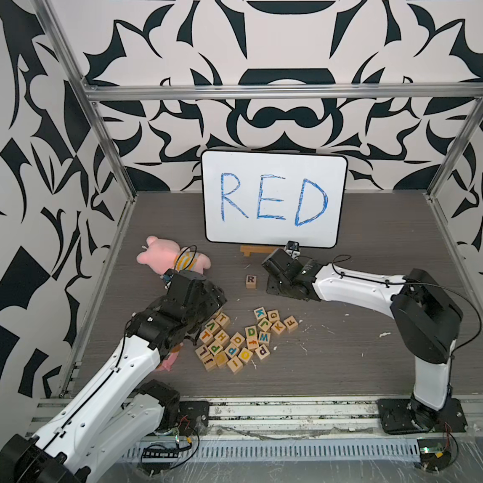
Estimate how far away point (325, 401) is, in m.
0.79
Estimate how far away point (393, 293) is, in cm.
52.3
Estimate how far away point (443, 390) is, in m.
0.61
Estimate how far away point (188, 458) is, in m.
0.70
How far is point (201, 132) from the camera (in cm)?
107.5
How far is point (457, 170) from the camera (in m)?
1.14
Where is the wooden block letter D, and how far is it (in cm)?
(251, 332), 86.2 cm
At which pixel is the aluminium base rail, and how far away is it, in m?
(357, 420), 0.764 m
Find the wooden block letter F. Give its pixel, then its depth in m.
(290, 322), 0.878 m
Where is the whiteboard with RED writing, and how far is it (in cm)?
(250, 197), 95.5 cm
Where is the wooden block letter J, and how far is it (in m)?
(264, 325), 0.876 m
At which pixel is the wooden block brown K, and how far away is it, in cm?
(278, 327), 87.2 cm
